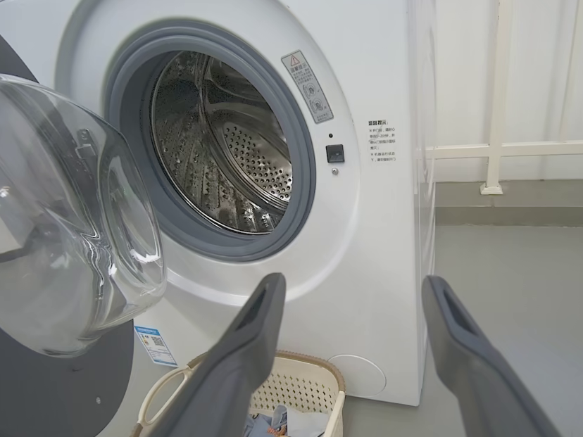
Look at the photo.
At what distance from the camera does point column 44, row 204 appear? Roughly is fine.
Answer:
The depth is 0.28 meters.
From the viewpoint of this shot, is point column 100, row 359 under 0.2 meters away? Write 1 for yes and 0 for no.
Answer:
0
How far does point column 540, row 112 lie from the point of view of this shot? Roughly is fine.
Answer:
Close to 0.94 meters.
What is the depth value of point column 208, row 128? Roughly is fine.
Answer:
Close to 0.80 meters.
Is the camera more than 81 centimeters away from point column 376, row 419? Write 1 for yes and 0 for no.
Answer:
0
